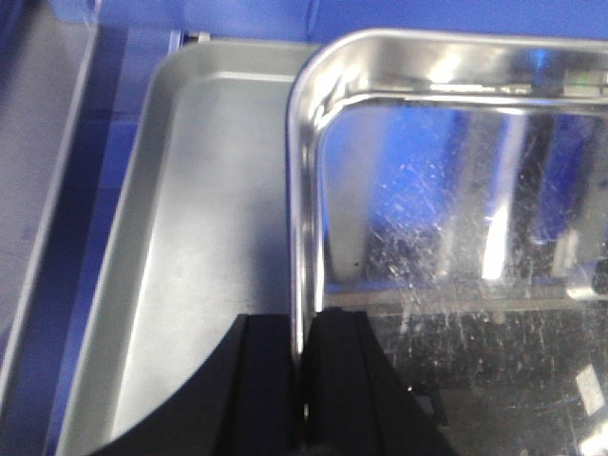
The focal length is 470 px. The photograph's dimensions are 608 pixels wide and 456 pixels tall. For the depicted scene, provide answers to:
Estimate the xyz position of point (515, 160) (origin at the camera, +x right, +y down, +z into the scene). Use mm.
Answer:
(77, -16, 164)

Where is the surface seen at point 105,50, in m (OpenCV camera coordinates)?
(-0.099, -0.082, 0.249)

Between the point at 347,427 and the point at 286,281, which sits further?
the point at 286,281

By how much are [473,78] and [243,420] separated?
13.4 cm

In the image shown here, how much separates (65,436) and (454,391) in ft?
0.413

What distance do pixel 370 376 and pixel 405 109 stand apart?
0.103m

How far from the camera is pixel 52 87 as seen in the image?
0.234 m

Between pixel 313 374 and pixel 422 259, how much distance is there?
76 mm

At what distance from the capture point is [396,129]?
16.0 centimetres

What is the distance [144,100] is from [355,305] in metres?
0.144

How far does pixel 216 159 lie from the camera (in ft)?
0.750

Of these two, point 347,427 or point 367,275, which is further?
point 367,275

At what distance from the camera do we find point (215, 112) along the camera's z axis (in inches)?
9.47

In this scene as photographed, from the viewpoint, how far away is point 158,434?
0.219 ft

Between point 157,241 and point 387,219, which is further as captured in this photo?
point 157,241

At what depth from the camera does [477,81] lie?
16.1 cm

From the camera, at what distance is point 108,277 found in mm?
179

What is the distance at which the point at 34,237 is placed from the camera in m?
0.204

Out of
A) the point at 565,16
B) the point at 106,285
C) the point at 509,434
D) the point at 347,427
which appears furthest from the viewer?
the point at 565,16

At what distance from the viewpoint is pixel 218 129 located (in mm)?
236

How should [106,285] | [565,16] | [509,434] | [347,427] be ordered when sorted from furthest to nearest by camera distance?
[565,16]
[106,285]
[509,434]
[347,427]

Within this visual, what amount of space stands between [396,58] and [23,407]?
179mm

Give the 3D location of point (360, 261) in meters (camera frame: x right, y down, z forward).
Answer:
(0.021, 0.018, 0.150)
